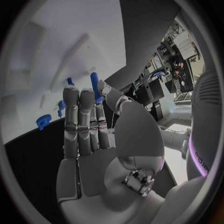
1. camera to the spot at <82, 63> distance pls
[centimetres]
9.1
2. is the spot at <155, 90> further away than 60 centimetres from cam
yep
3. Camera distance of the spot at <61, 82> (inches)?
3.7
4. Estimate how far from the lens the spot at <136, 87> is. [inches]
39.8
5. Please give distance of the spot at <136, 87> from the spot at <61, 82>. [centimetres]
110.8
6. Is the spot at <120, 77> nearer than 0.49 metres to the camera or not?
yep
